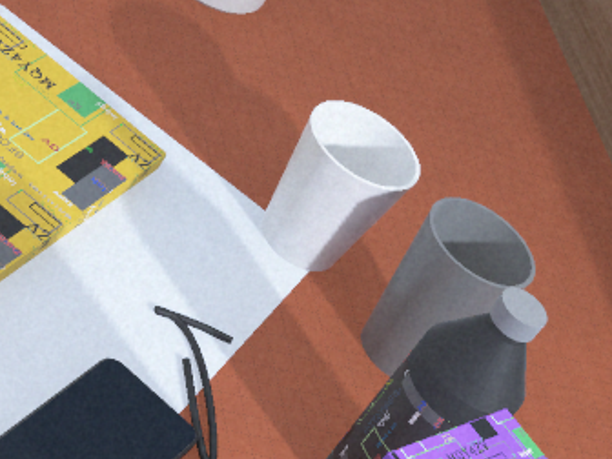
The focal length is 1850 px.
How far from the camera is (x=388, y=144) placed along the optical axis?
1277mm

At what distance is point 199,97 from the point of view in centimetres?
135.8

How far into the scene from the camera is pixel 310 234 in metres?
1.25

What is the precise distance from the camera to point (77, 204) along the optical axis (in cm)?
117.6

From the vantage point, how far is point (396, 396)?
3.541ft

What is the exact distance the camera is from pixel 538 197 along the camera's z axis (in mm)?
1500

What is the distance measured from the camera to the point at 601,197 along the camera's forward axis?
1552mm

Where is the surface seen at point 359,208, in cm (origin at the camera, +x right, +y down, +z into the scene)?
(3.6, -1.4, 122.7)

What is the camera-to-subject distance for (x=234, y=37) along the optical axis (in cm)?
144.1

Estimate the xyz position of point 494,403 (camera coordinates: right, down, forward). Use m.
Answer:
(0.107, 0.098, 1.053)

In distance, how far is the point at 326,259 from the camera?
1269 millimetres
